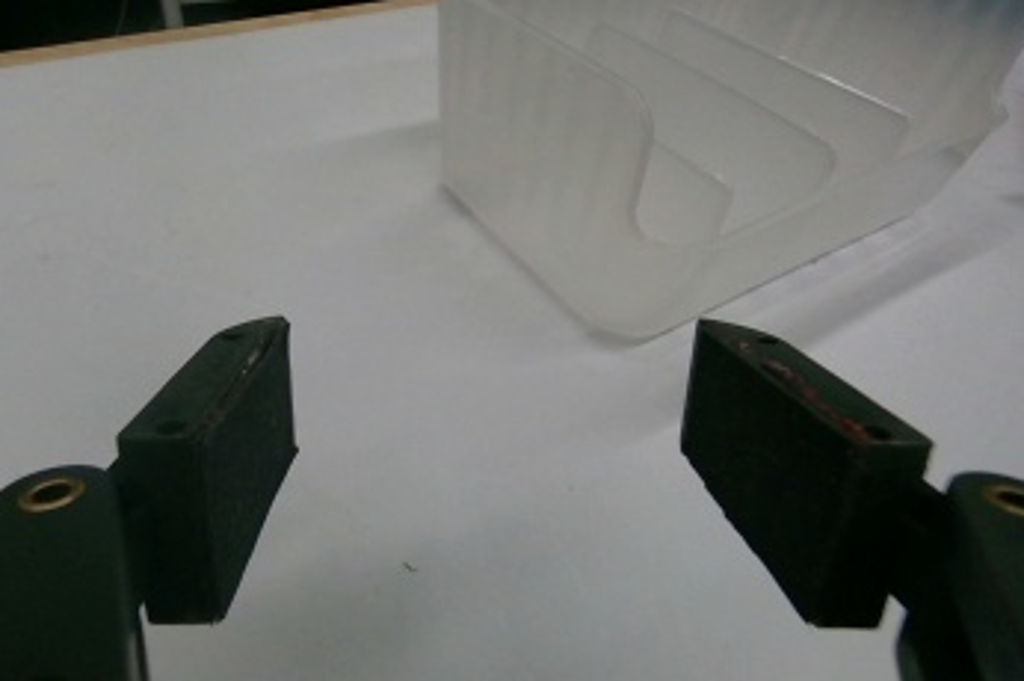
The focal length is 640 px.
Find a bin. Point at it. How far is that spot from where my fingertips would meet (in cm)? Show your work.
Where the fingertips would meet: pixel (484, 368), depth ≈ 11.4 cm
Bin: pixel (717, 134), depth ≈ 26.0 cm
Ahead = object depth - fingertip depth = 26.0 - 11.4 = 14.6 cm
Right of the fingertips ≈ 10.7 cm
Down from the fingertips ≈ -8.5 cm
Straight-line distance = √(ahead² + right² + down²) = √(14.6² + 10.7² + (-8.5)²) = 20.0 cm
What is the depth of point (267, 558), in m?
0.172
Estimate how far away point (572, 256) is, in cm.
22.7
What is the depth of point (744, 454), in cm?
8.8
